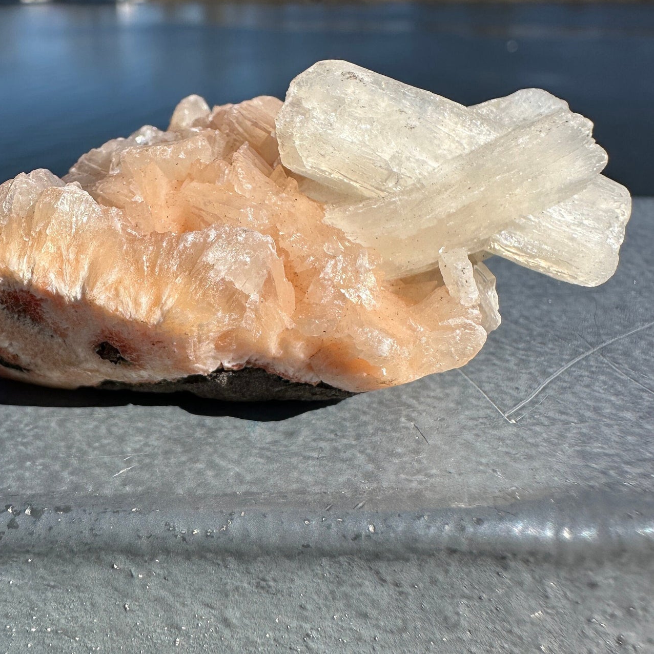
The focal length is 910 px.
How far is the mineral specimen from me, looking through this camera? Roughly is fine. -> 109 mm
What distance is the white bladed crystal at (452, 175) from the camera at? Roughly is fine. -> 110 mm
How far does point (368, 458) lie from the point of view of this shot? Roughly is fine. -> 103 mm
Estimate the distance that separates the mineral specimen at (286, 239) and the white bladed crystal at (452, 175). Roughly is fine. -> 21 mm
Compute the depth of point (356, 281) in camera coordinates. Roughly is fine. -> 108 mm
